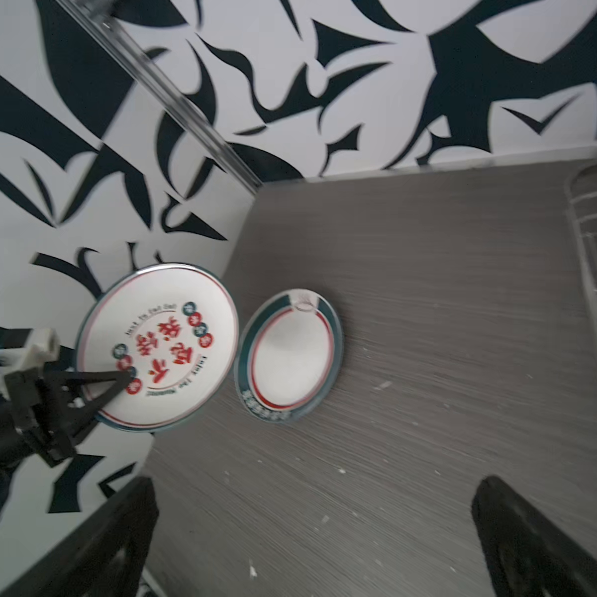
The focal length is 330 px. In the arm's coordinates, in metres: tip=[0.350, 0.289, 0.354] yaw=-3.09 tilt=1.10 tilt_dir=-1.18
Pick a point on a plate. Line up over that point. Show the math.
Plate: at (160, 328)
Going straight down, the gripper lands at: (495, 504)
Error right in the image ~ -0.314 m
Error up in the image ~ 0.185 m
Image right, in the arm's axes = (cos(yaw), sin(yaw)) = (cos(-3.09), sin(-3.09)) = (-0.999, -0.052)
Image up, in the arm's axes = (-sin(yaw), cos(yaw)) = (0.052, -0.999)
Move = error right * image right + error up * image up = -0.314 * (-0.999, -0.052) + 0.185 * (0.052, -0.999) = (0.323, -0.168) m
New position = tip + move = (0.350, 0.289) + (0.323, -0.168) = (0.673, 0.121) m
Length of the move = sqrt(0.323**2 + (-0.168)**2) = 0.364 m
Already lined up (within 0.02 m)? 0.364 >= 0.02, so no
